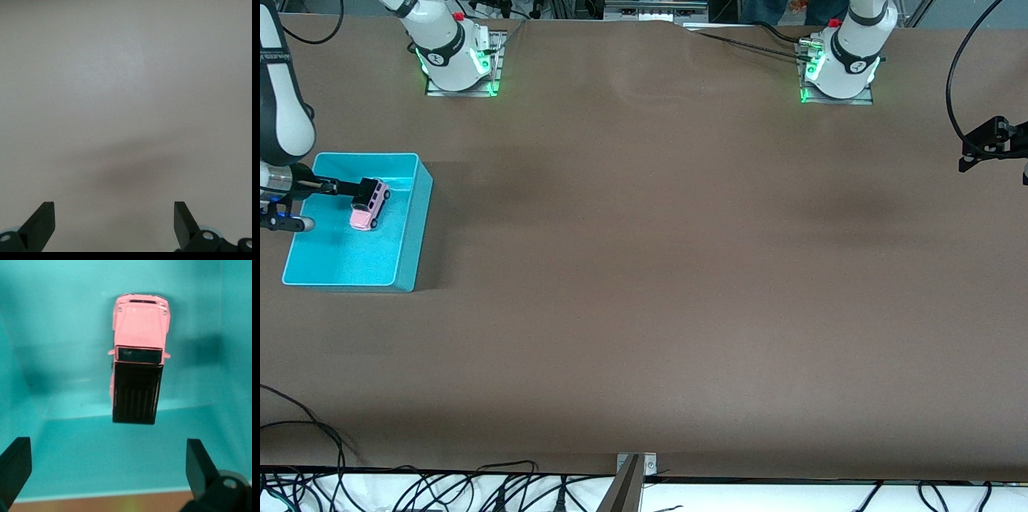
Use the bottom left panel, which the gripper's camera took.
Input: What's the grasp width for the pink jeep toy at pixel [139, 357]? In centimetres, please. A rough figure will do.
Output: Approximately 5 centimetres.
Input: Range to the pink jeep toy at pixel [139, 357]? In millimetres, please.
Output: Approximately 237 millimetres.
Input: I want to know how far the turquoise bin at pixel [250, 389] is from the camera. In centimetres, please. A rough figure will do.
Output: Approximately 22 centimetres.
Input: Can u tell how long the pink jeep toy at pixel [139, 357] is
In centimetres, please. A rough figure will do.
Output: Approximately 12 centimetres.
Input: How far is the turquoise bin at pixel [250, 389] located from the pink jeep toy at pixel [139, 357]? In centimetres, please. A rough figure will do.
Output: Approximately 10 centimetres.
